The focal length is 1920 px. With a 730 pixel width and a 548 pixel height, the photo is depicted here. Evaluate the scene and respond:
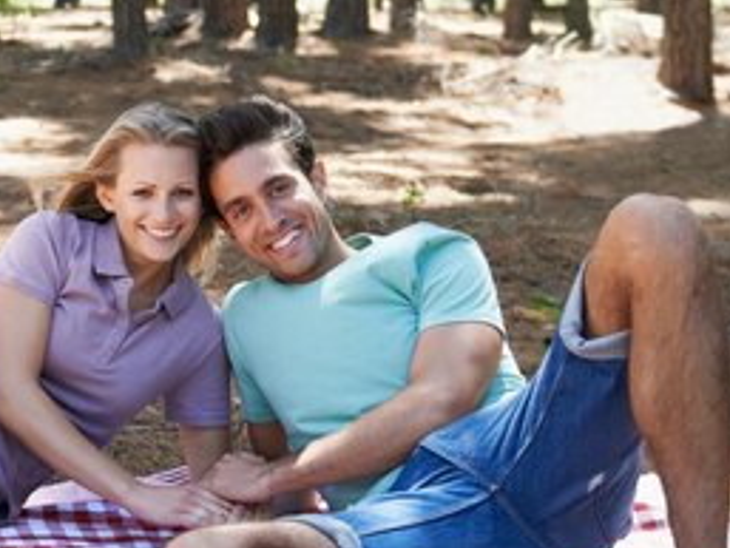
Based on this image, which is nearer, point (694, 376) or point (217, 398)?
point (694, 376)

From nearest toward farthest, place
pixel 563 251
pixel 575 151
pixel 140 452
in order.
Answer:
pixel 140 452 → pixel 563 251 → pixel 575 151

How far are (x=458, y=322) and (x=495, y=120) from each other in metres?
9.75

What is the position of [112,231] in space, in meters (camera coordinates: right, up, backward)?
(-0.61, 0.10, -4.59)

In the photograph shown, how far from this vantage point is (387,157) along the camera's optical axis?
1167 centimetres

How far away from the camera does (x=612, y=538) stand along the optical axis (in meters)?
3.98

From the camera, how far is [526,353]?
7299mm

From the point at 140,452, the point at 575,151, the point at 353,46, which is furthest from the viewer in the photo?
the point at 353,46

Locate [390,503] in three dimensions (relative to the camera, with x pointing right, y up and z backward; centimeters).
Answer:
(5, -48, -397)

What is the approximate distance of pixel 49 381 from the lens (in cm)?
464

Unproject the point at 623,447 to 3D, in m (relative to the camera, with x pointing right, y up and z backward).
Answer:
(0.51, -0.34, -3.83)

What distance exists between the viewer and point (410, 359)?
4.30m

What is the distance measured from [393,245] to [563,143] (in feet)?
28.7

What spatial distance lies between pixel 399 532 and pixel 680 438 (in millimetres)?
609

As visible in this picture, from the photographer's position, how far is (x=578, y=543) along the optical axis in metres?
3.93

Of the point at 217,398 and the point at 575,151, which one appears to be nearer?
the point at 217,398

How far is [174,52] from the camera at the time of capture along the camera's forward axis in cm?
1465

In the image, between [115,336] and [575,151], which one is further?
[575,151]

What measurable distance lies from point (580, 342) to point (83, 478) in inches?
52.3

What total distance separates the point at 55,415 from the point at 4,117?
27.4ft

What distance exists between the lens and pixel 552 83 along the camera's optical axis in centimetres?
1492

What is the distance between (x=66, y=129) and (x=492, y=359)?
8.30 meters

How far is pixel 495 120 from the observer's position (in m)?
13.8
